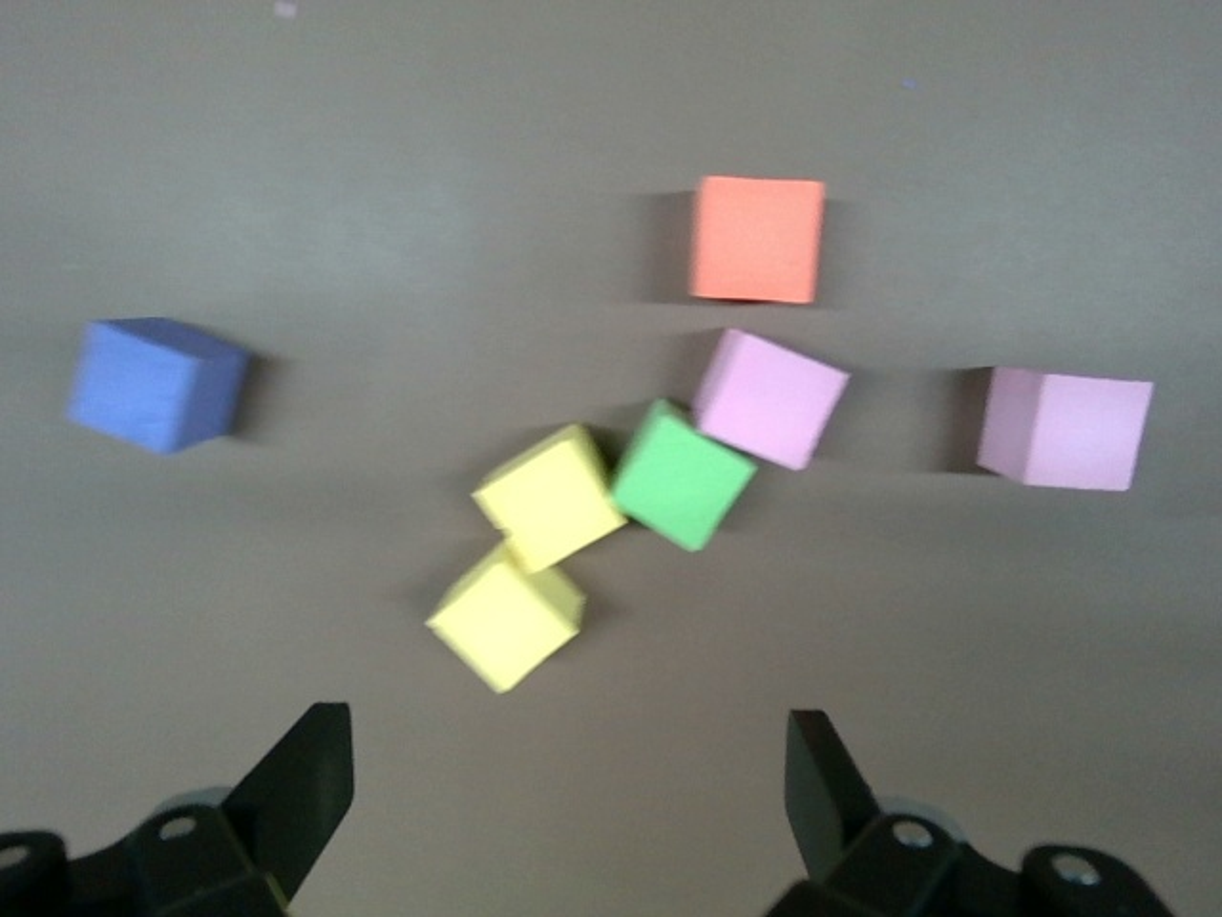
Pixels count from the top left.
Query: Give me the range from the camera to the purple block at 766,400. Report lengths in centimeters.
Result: Looking through the camera, the purple block at 766,400 is about 40.8 cm away.
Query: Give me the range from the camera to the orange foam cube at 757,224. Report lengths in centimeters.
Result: Looking through the camera, the orange foam cube at 757,224 is about 38.8 cm away.
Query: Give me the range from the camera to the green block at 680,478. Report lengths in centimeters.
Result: Looking through the camera, the green block at 680,478 is about 42.1 cm away.
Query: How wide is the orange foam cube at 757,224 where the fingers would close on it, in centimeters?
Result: The orange foam cube at 757,224 is approximately 6.5 cm in width.
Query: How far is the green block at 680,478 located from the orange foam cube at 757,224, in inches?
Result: The green block at 680,478 and the orange foam cube at 757,224 sit about 5.6 in from each other.
